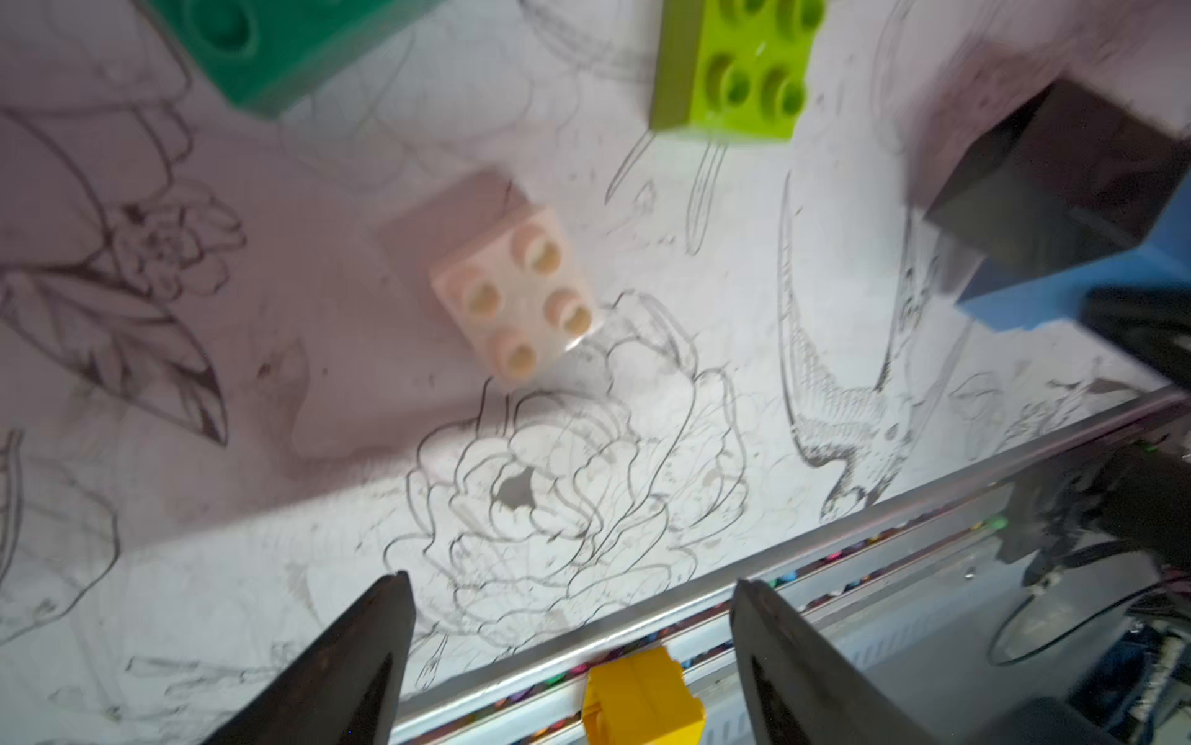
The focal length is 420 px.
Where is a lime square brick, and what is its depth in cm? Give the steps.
Pixel: (734, 58)
Edges: (658, 60), (806, 70)
Apparent span = √((806 - 658)² + (70 - 60)²) = 148 px
Physical span ≈ 3.5 cm
Depth = focal length · physical span / apparent span = 420 · 3.5 / 148 = 9.9 cm
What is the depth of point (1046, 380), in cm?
24.0
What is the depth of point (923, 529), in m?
0.25
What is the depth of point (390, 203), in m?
0.10
